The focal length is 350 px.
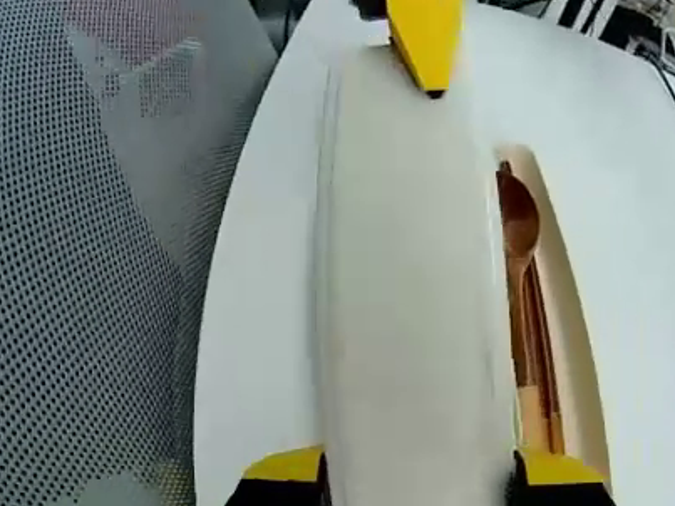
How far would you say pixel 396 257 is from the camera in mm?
101

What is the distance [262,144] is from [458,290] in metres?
0.201

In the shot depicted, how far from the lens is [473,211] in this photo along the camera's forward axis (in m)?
0.100

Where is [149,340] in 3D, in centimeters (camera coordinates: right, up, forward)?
(-11.3, -4.7, 18.4)

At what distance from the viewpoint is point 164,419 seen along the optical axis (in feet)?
0.552

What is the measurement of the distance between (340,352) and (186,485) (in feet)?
0.470

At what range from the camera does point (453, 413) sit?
3.42 inches

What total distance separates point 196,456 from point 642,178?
1.334 ft

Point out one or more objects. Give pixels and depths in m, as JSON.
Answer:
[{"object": "case lid", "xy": [409, 339], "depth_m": 0.094}]

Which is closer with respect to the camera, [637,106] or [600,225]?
[600,225]

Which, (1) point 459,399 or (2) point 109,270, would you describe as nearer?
(1) point 459,399

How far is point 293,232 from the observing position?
209mm

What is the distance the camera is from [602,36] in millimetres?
1424

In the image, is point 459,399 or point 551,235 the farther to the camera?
point 551,235

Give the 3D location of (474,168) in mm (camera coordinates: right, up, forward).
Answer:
(42, 27, 103)

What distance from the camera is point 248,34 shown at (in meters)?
0.289

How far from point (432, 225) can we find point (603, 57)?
556mm

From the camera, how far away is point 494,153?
9.42 inches
